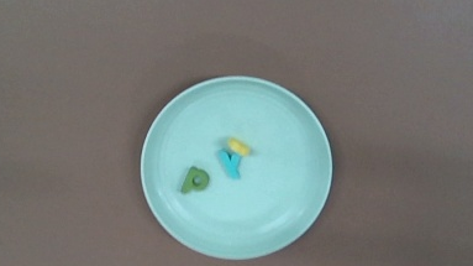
Check whether the round pale mint-green plate at (248,215) measures more than 10 cm from side to side.
A. No B. Yes
B.
